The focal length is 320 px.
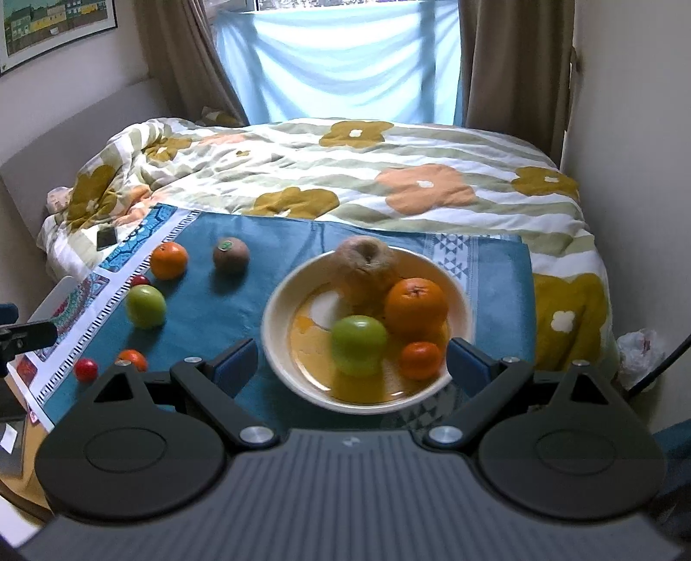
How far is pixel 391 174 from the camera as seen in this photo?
0.954 m

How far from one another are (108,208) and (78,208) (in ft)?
0.519

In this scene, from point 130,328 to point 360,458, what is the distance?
41.8 centimetres

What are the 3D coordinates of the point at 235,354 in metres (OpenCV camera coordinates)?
(-0.041, 0.032, 0.107)

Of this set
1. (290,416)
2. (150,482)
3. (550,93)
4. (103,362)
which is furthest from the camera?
(550,93)

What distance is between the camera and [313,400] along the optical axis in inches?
9.45

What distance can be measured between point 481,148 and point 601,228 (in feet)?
1.725

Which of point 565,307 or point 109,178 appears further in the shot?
point 109,178

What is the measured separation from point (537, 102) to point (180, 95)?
1.934 m

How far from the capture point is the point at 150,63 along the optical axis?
53.84 inches

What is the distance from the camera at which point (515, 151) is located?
105.8 cm

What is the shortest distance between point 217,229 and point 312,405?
34.2 centimetres

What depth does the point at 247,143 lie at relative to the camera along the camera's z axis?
4.021ft

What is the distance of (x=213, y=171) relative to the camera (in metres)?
1.116

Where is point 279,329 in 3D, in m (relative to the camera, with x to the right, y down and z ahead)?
(-0.070, 0.064, 0.314)

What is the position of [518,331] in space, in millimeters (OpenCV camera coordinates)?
(175, 69, 297)

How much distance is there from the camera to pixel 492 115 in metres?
1.248

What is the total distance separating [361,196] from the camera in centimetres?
87.8

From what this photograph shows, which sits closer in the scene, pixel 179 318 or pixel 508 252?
pixel 179 318

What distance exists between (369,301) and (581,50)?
1365mm

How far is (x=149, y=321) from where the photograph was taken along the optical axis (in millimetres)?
329

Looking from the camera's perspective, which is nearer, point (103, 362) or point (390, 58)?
point (103, 362)

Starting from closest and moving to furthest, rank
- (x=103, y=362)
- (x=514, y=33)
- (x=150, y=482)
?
(x=150, y=482) → (x=103, y=362) → (x=514, y=33)
